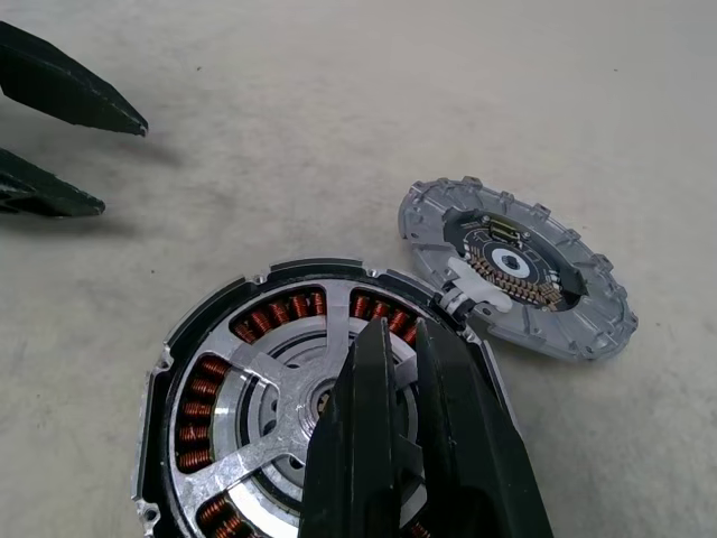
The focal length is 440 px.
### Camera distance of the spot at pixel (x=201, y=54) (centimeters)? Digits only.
24.5

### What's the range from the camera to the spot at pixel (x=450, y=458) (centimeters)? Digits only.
6.4

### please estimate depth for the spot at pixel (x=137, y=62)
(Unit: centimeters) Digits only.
23.2

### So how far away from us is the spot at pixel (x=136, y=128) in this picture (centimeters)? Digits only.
17.0

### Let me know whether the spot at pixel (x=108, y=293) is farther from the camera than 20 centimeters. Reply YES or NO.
NO

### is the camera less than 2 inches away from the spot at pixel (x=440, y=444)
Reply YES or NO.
NO

